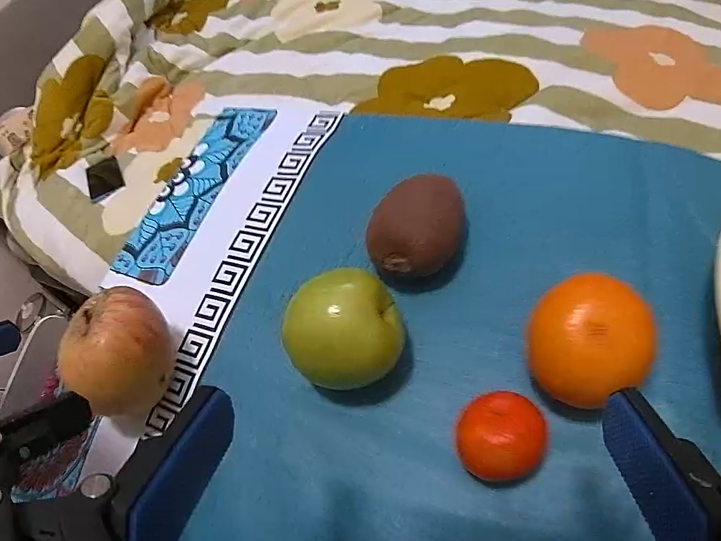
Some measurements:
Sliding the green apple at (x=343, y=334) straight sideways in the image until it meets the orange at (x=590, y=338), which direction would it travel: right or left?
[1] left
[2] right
[2] right

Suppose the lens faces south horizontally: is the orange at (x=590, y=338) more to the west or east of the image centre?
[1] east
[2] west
[2] west

